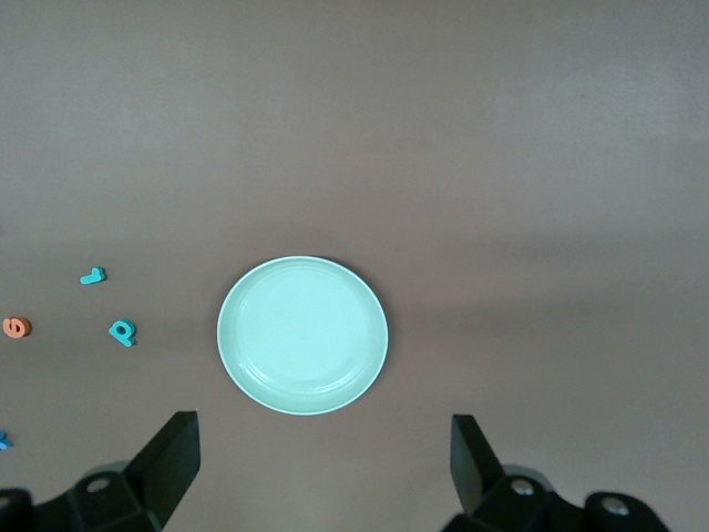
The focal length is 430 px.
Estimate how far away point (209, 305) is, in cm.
51.5
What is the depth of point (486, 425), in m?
0.551
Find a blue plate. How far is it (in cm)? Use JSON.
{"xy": [304, 335], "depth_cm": 51.9}
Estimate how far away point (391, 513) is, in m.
0.584
